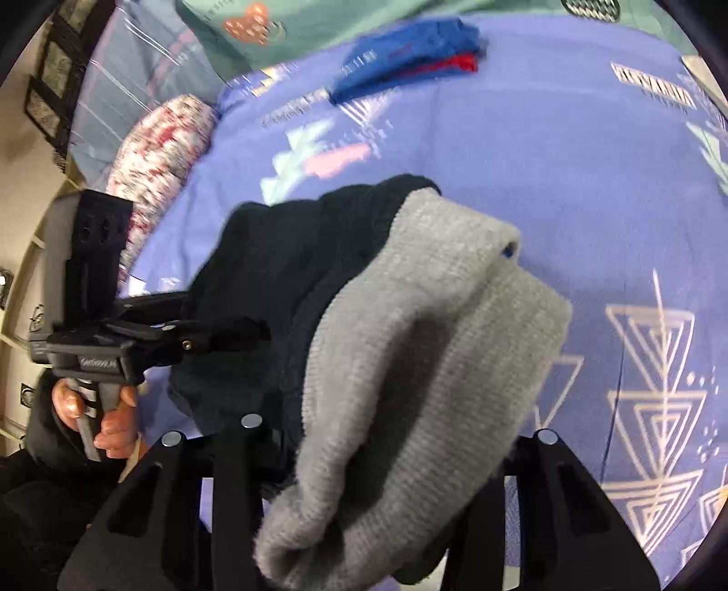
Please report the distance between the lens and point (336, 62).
16.0 inches
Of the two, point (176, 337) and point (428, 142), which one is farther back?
Point (428, 142)
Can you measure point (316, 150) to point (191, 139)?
18.8 inches
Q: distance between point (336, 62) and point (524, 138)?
16.8 inches
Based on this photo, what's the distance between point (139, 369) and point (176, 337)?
1.0 inches
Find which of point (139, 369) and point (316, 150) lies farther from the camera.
Point (316, 150)
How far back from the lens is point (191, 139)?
21.2 inches
